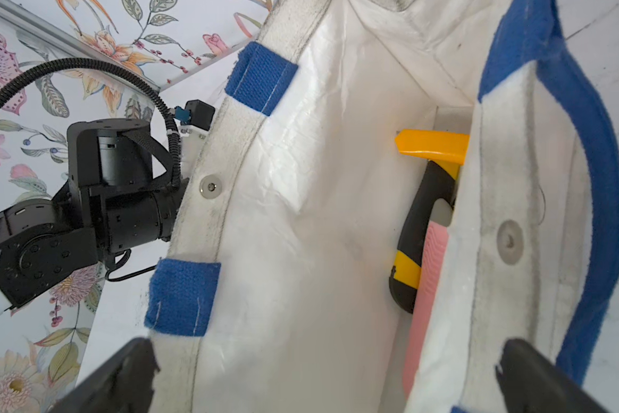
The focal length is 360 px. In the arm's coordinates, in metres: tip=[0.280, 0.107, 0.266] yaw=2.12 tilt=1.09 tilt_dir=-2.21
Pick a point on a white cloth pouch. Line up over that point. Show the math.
White cloth pouch: pixel (416, 44)
Going straight down, the gripper lands at: (432, 366)
Gap right in the picture: about 0.012 m (measured in the arm's xy plane; from this camera angle, the point appears left of the landing spot)
Gap up in the picture: about 0.166 m
Picture right, in the arm's axes = (cos(yaw), sin(yaw)) = (cos(2.12), sin(2.12)) = (-0.522, 0.853)
Picture up, in the arm's axes = (-sin(yaw), cos(yaw)) = (-0.853, -0.522)
Move = gap right * picture right + gap up * picture up = 0.012 * (-0.522, 0.853) + 0.166 * (-0.853, -0.522) = (-0.148, -0.076) m
New position = tip + move = (0.280, 0.107) + (-0.148, -0.076) = (0.132, 0.031) m
Distance to move = sqrt((-0.148)^2 + (-0.076)^2) = 0.166 m
Lined up before the move (within 0.02 m)? 0.166 >= 0.02, so no
